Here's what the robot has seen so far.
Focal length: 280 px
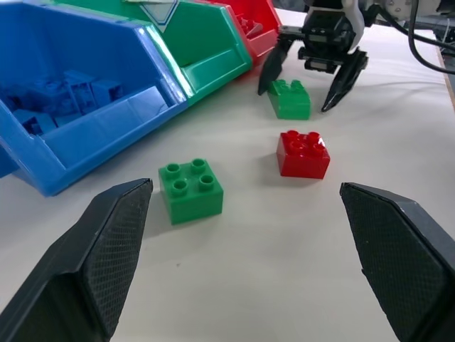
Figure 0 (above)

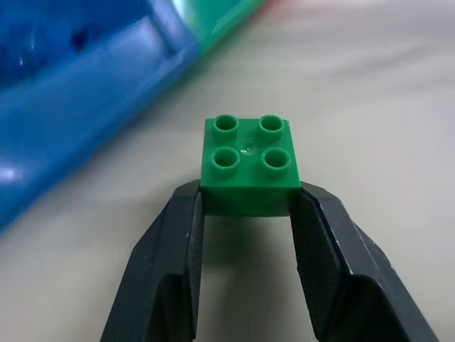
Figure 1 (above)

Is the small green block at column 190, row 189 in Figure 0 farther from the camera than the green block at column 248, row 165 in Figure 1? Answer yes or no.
yes
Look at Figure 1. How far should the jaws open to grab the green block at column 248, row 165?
31 mm
